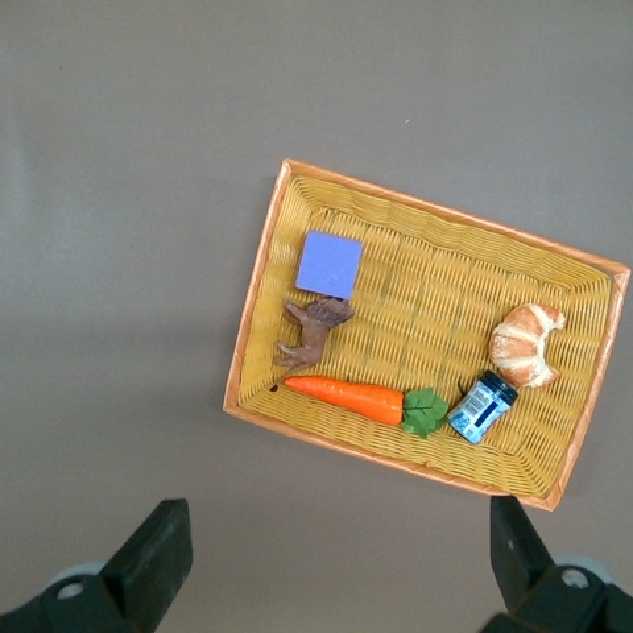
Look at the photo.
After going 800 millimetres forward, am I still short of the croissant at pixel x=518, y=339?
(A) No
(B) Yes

(A)

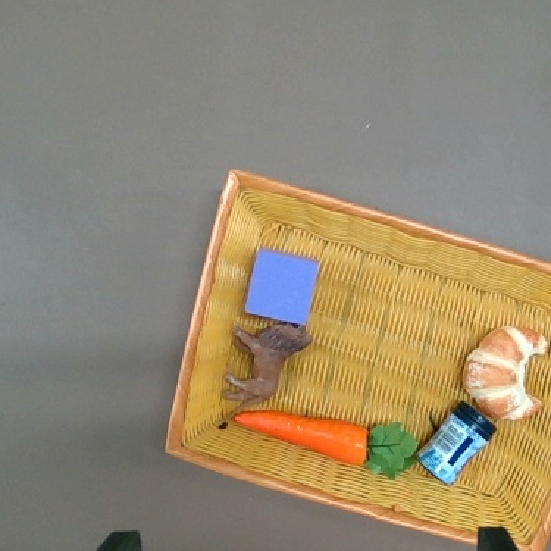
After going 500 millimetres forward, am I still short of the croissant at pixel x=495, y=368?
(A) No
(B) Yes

(A)

